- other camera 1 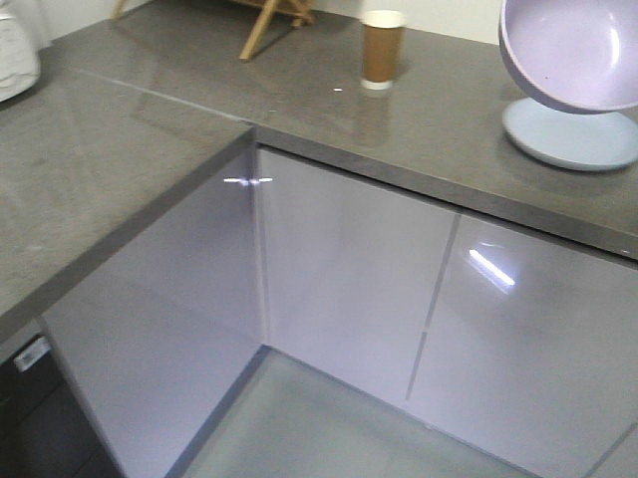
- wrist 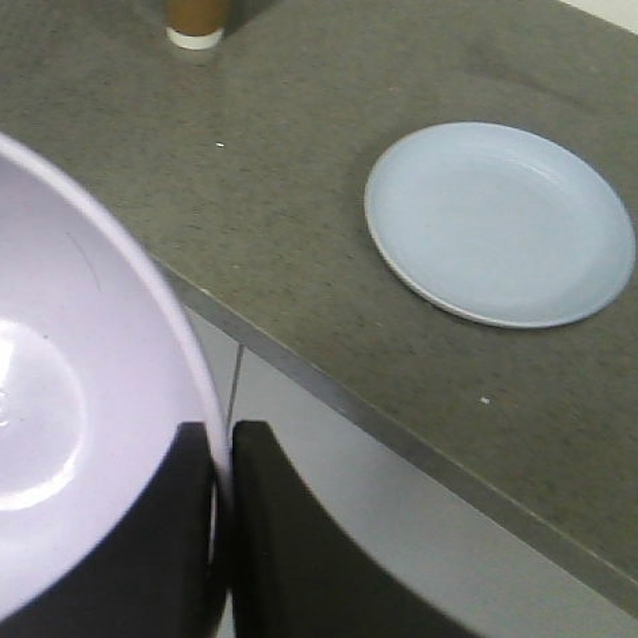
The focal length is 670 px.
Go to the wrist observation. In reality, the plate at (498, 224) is 223 millimeters wide.
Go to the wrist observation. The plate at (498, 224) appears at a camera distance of 589 millimeters.
